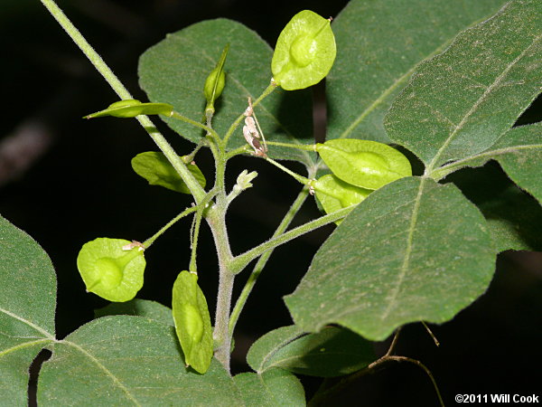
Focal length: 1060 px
Of the pair the thin stalk at x=224, y=282 and the green leaflet at x=397, y=262, the one farther out is the thin stalk.
In the real world, the longest dimension of the green branch at x=264, y=260 is about 4.7 cm.
A grasp on the thin stalk at x=224, y=282 requires a jaw opening of about 0.4 cm.
